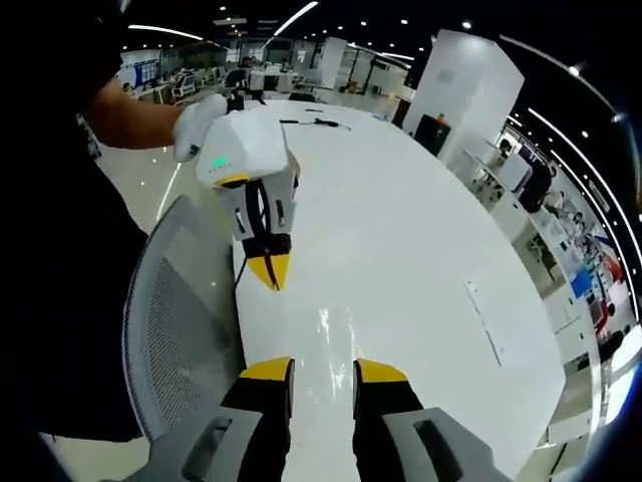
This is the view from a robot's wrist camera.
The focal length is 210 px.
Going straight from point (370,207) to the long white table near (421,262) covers 21.9 centimeters.
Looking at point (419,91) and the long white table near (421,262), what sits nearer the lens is the long white table near (421,262).
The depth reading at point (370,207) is 60.4 centimeters.
